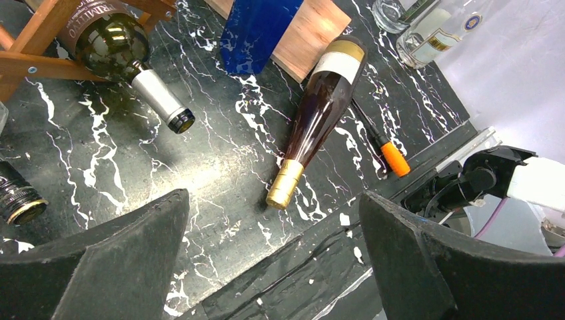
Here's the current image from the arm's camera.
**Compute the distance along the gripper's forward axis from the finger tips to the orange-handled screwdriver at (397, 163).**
23.4 cm

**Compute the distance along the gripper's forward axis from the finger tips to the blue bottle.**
27.4 cm

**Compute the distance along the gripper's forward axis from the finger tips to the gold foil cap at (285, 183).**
13.2 cm

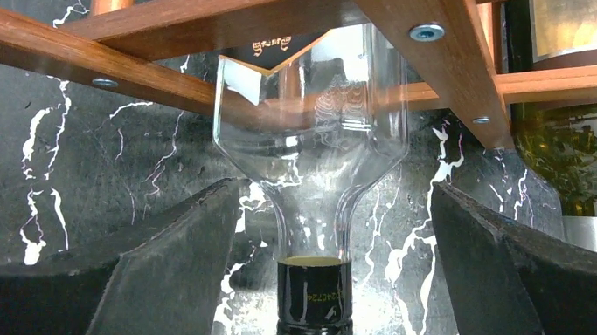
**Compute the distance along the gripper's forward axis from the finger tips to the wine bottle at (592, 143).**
3.6 cm

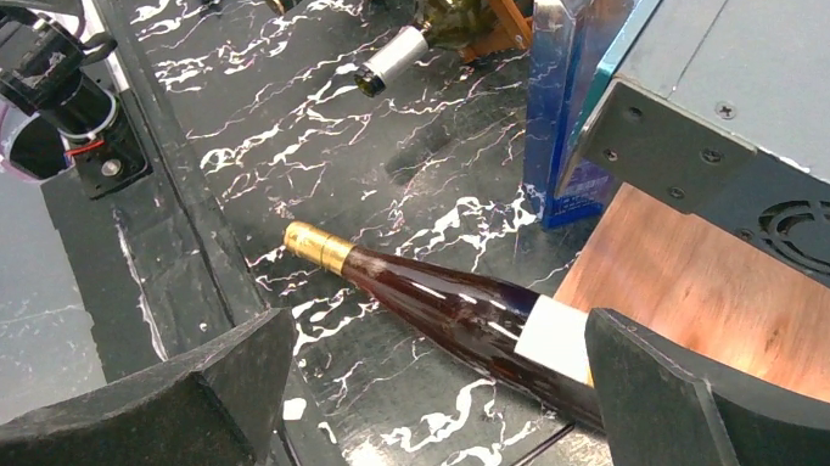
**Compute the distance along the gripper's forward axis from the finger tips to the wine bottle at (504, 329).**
12.1 cm

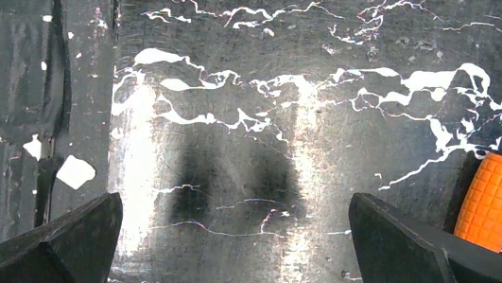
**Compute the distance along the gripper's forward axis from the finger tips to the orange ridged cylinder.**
3.8 cm

